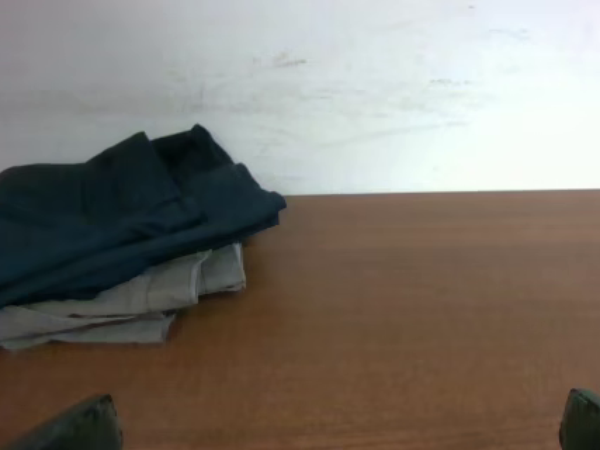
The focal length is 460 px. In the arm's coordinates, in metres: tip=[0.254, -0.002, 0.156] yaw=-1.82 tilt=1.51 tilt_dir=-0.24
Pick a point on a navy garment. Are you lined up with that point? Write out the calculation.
Navy garment: pixel (72, 224)
Where the gripper would land, going straight down: below the image
Error right in the image ≈ -0.264 m
Error up in the image ≈ 0.324 m
Image right, in the arm's axes = (cos(yaw), sin(yaw)) = (cos(-1.82), sin(-1.82)) = (-0.247, -0.969)
Image up, in the arm's axes = (-sin(yaw), cos(yaw)) = (0.969, -0.247)
Move = error right * image right + error up * image up = -0.264 * (-0.247, -0.969) + 0.324 * (0.969, -0.247) = (0.379, 0.176) m
New position = tip + move = (0.254, -0.002) + (0.379, 0.176) = (0.633, 0.174) m
Distance to move = sqrt(0.379^2 + 0.176^2) = 0.418 m
Lined up (within 0.02 m)? 0.418 >= 0.02, so no
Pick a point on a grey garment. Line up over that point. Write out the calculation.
Grey garment: pixel (122, 317)
Where the gripper would land, going straight down: below the image
Error right in the image ≈ -0.173 m
Error up in the image ≈ 0.214 m
Image right, in the arm's axes = (cos(yaw), sin(yaw)) = (cos(-1.82), sin(-1.82)) = (-0.247, -0.969)
Image up, in the arm's axes = (-sin(yaw), cos(yaw)) = (0.969, -0.247)
Move = error right * image right + error up * image up = -0.173 * (-0.247, -0.969) + 0.214 * (0.969, -0.247) = (0.250, 0.115) m
New position = tip + move = (0.254, -0.002) + (0.250, 0.115) = (0.504, 0.113) m
Distance to move = sqrt(0.250^2 + 0.115^2) = 0.275 m
Lined up already (within 0.02 m)? 0.275 >= 0.02, so no
